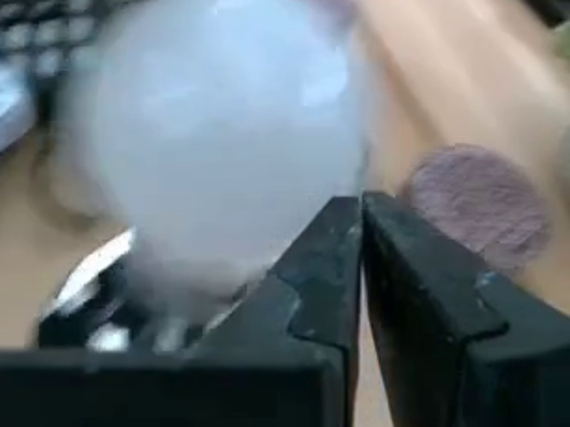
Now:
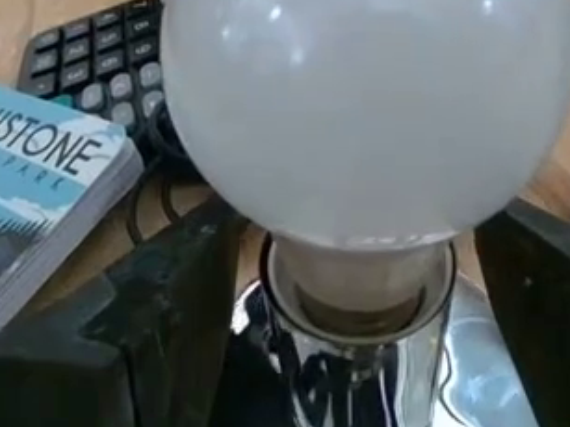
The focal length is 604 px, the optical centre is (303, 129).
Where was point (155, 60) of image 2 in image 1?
[53, 19]
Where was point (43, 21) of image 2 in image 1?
out of view
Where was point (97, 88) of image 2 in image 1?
out of view
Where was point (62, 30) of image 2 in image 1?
out of view
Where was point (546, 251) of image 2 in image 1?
on the gripper
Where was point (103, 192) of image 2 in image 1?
out of view
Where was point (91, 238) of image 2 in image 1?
out of view
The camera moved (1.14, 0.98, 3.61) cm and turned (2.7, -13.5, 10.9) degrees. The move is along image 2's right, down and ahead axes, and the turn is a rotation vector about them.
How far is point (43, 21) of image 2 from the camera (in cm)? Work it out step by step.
In image 1: out of view, so can't triangulate
Estimated depth ≈ 36.2 cm
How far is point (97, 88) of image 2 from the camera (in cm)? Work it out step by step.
In image 1: out of view, so can't triangulate
Estimated depth ≈ 26.6 cm
